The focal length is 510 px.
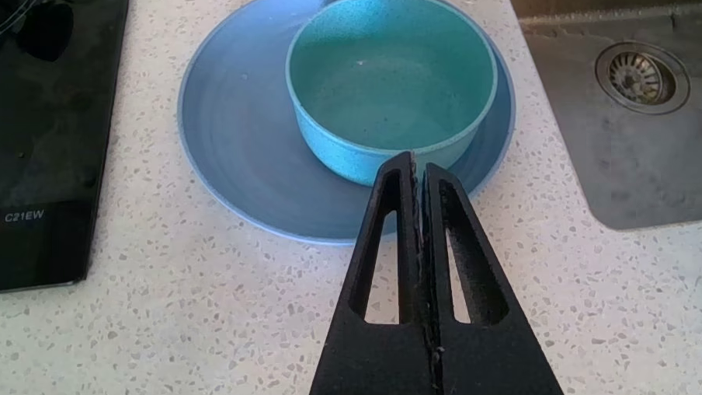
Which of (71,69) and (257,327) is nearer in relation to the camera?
(257,327)

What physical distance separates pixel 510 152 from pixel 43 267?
0.265 metres

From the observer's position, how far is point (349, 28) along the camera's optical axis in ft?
1.005

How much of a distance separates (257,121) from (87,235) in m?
0.112

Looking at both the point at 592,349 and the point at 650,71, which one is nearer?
the point at 592,349

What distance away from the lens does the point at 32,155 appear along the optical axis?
0.299 meters

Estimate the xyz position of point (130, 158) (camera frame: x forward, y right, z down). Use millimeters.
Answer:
(300, -129, -23)

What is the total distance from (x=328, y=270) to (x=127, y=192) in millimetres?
124

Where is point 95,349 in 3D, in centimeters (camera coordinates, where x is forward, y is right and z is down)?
(24.7, -12.4, 7.4)

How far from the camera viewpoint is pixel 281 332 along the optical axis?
251 millimetres

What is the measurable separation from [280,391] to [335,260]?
0.070 metres

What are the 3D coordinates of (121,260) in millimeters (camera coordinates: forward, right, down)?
(270, -121, 33)

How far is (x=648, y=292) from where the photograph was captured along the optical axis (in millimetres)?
261

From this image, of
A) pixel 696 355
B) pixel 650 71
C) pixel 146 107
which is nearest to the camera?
pixel 696 355

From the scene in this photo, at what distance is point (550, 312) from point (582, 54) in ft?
1.592

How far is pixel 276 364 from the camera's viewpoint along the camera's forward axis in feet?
0.801

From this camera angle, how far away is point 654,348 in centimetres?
24.7

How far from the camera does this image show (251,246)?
0.275 m

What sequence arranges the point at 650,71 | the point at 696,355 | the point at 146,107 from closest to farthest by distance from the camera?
the point at 696,355 → the point at 146,107 → the point at 650,71

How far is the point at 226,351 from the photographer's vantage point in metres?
0.247

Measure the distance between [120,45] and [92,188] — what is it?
0.376ft

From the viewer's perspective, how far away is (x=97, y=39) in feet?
1.140
